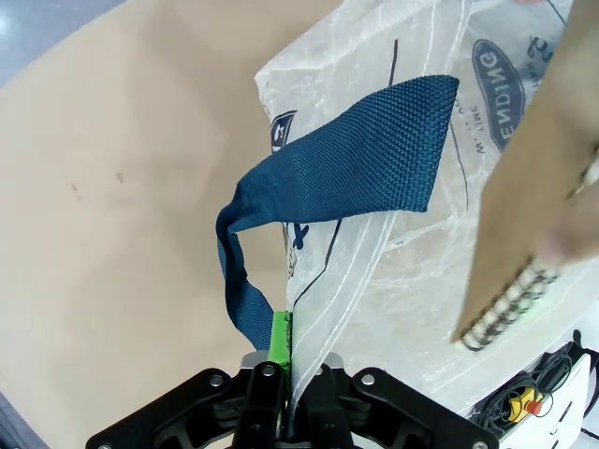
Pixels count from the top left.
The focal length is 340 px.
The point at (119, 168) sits 33 cm from the camera.
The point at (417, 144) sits 10 cm from the camera.
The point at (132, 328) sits 36 cm from the camera.
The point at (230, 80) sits 34 cm from the camera.
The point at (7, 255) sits 31 cm from the camera.
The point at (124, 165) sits 33 cm from the camera.
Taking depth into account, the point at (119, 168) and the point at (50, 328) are 23 cm apart.
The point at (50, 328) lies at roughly 34 cm from the camera.
